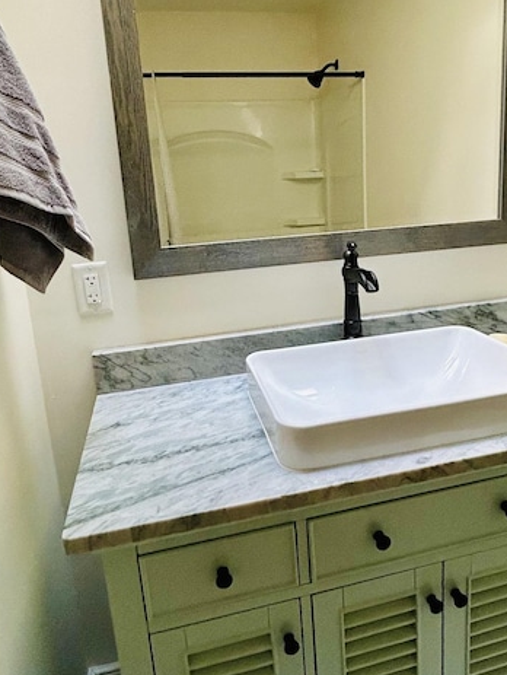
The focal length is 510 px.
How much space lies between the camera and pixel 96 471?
909 mm

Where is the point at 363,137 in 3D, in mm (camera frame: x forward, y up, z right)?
(1220, 499, 275)

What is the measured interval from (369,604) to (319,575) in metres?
0.12

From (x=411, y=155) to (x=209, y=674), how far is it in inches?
46.9

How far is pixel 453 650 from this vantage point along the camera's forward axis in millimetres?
1010

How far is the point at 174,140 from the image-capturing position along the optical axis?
1.14 metres

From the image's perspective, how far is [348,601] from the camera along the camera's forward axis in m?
0.93

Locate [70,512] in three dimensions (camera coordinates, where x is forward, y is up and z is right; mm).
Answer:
(806, -252, -267)

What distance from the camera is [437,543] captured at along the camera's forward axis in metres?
0.93

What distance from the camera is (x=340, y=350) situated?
3.96 ft

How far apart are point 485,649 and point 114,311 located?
3.43ft

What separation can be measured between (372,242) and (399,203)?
13cm

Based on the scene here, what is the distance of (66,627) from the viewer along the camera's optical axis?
131 cm

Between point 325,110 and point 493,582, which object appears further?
point 325,110

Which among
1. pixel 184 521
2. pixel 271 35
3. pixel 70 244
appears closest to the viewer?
pixel 184 521

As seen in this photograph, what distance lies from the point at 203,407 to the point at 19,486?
372 millimetres

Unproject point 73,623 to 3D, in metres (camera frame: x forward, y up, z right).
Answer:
(1.38, -0.70, -0.44)

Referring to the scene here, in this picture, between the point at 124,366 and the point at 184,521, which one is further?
the point at 124,366

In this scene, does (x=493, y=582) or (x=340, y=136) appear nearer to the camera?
(x=493, y=582)

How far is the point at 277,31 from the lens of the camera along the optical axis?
1.11m

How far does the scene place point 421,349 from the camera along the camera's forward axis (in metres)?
1.24

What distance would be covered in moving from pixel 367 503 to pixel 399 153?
86 centimetres

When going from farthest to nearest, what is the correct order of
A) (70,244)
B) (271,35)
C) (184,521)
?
(271,35) → (70,244) → (184,521)
